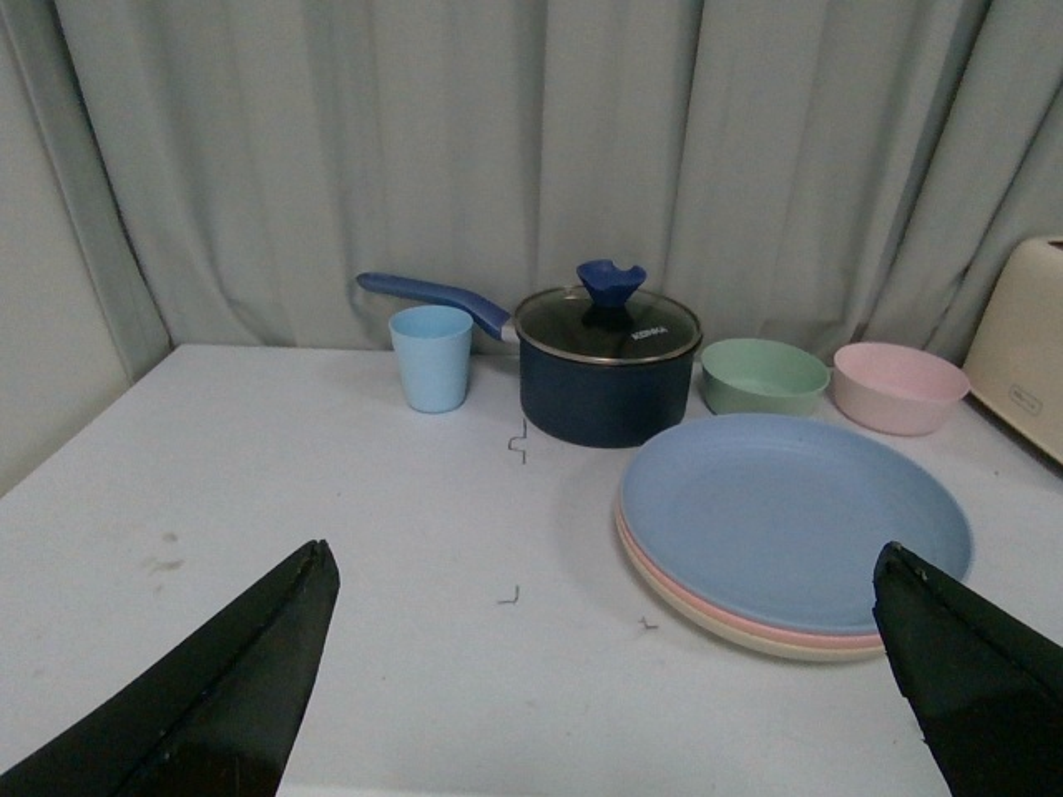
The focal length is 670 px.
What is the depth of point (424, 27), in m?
0.534
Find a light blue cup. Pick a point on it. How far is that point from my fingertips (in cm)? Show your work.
Where the fingertips would meet: at (588, 548), depth ≈ 10.2 cm
Light blue cup: at (429, 332), depth ≈ 63.7 cm
Forward = object depth - fingertip depth = 63.7 - 10.2 = 53.5 cm
Right of the fingertips ≈ -10.6 cm
Down from the fingertips ≈ -9.4 cm
Distance = √(forward² + right² + down²) = √(53.5² + (-10.6)² + (-9.4)²) = 55.3 cm
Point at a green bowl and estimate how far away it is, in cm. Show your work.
Position in the image: (751, 374)
Edge pixels: (702, 375), (829, 378)
Size in pixels = √((829 - 702)² + (378 - 375)²) = 127 px
Real size ≈ 11.8 cm
Distance = focal length × real size / size in pixels = 670 × 11.8 / 127 = 62.3 cm
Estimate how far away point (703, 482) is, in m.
0.521
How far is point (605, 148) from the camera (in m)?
0.582
